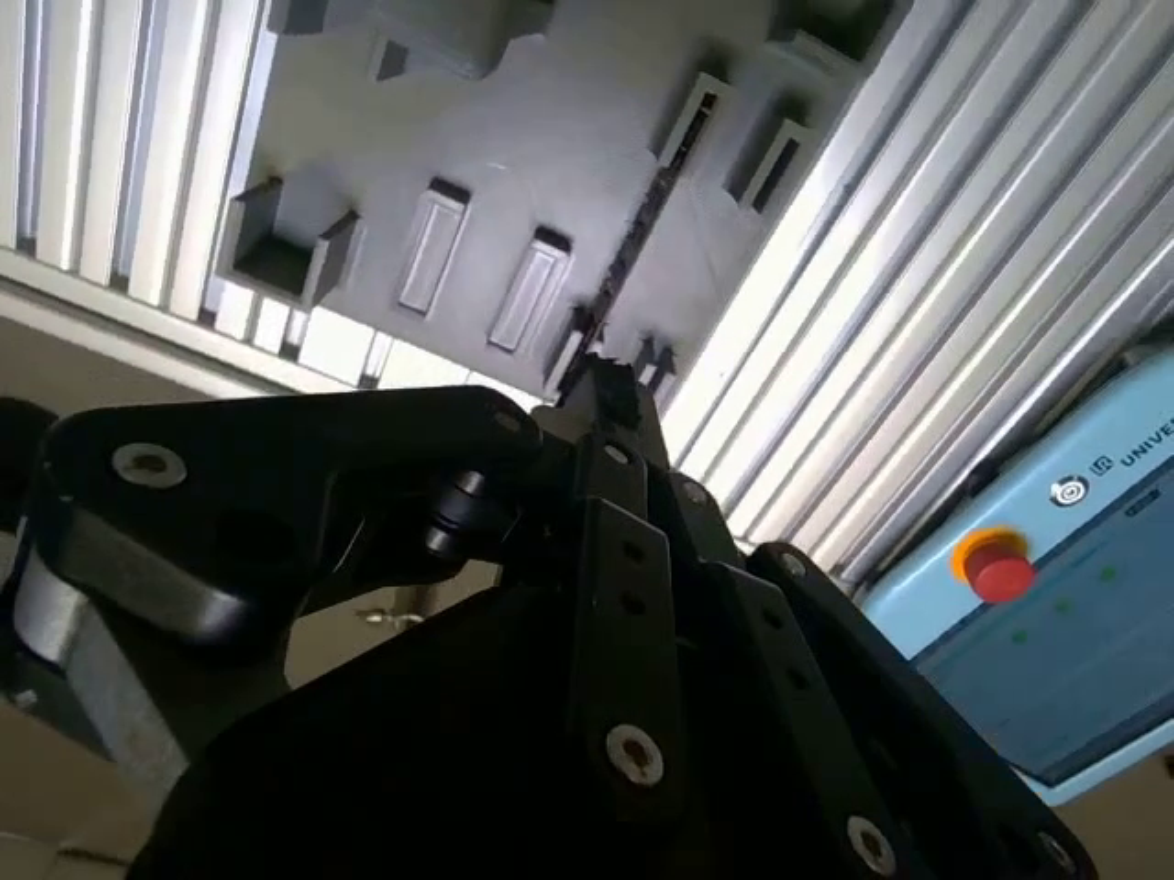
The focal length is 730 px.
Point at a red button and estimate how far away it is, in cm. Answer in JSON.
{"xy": [1000, 572], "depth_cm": 34.5}
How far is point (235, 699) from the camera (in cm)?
6.5
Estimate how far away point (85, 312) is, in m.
0.34
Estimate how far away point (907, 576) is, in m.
0.38
